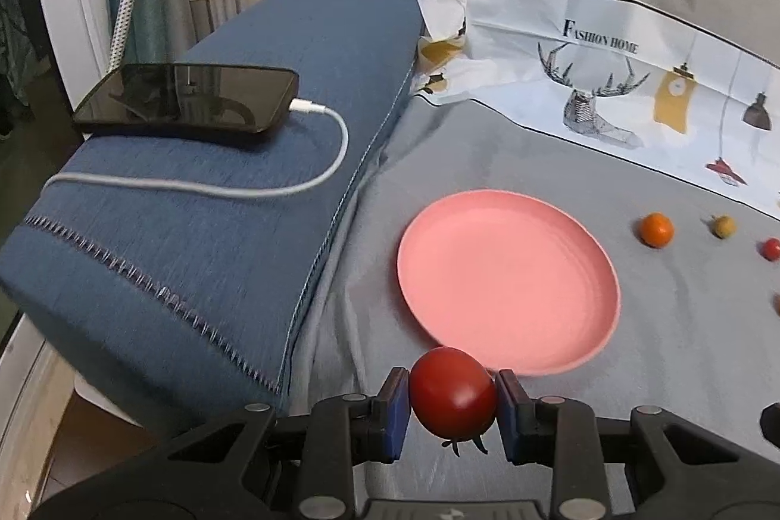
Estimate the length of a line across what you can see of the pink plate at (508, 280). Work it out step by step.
Actual span ≈ 20.1 cm
Edges: (407, 229), (611, 333)
Span in pixels = √((611 − 407)² + (333 − 229)²) = 229 px
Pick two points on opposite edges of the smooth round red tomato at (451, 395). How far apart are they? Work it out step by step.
Actual span ≈ 2.6 cm
Edges: (422, 424), (482, 365)
Span in pixels = √((482 − 422)² + (424 − 365)²) = 84 px
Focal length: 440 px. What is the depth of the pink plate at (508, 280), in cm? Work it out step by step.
Depth = focal length × actual span ÷ span in pixels = 440 × 20.1 ÷ 229 = 38.6 cm
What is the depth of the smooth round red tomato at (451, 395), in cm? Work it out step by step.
Depth = focal length × actual span ÷ span in pixels = 440 × 2.6 ÷ 84 = 13.6 cm
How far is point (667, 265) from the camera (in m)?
0.454
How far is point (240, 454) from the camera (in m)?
0.072
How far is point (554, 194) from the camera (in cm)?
49.5
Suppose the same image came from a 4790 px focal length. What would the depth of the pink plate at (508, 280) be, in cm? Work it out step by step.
Depth = focal length × actual span ÷ span in pixels = 4790 × 20.1 ÷ 229 = 420.4 cm
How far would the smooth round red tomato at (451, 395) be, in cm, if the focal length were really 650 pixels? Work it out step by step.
Depth = focal length × actual span ÷ span in pixels = 650 × 2.6 ÷ 84 = 20.1 cm
